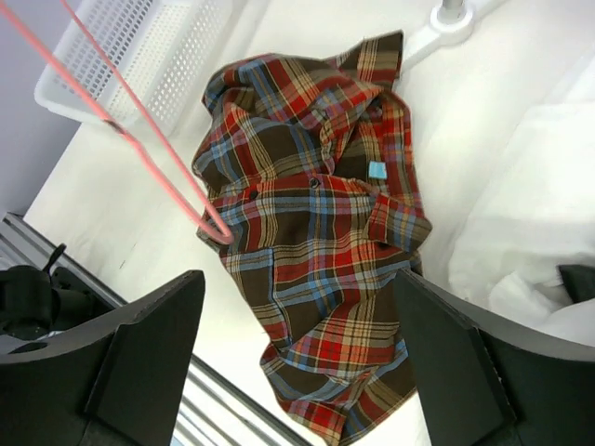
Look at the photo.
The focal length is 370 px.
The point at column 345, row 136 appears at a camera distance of 0.434 m.
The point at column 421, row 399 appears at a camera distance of 0.118 m.
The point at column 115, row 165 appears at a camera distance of 0.655 m.
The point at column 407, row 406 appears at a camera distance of 0.401 m.
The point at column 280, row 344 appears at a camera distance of 0.400 m.
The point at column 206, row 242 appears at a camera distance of 0.509 m.
